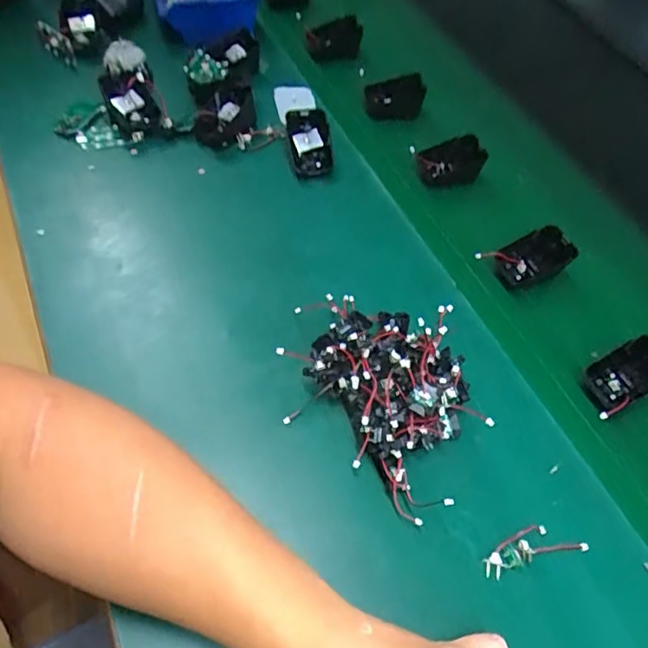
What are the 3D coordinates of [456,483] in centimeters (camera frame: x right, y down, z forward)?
(9.9, 11.9, 41.9)

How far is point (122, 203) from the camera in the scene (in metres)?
0.529

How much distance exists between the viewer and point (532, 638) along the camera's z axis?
36.6 centimetres

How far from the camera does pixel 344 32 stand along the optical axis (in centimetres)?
70.5

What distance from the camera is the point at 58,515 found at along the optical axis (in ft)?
0.992

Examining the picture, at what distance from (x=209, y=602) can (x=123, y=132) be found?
0.455 m

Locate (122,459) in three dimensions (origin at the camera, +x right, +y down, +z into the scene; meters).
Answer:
(-0.115, 0.077, 0.322)

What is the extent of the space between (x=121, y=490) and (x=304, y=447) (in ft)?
0.483

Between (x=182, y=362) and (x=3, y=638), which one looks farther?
(x=3, y=638)

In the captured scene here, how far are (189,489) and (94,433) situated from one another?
6.3 cm

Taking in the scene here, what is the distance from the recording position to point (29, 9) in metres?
0.605

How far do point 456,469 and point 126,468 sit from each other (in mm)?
238

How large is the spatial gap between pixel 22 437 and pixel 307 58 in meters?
0.569

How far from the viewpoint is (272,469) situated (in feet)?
1.367

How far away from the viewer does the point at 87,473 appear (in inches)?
12.30

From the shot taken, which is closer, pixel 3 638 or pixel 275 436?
pixel 275 436

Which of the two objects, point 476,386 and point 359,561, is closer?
point 359,561

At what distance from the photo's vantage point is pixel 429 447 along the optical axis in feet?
1.378

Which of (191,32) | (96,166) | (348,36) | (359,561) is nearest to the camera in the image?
(359,561)

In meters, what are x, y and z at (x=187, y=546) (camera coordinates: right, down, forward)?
(-0.074, 0.121, 0.307)

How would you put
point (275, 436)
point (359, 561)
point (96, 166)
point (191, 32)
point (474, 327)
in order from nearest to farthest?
point (359, 561), point (275, 436), point (474, 327), point (96, 166), point (191, 32)

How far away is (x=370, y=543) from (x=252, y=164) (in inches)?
15.20

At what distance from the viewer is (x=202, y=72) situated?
0.627 metres
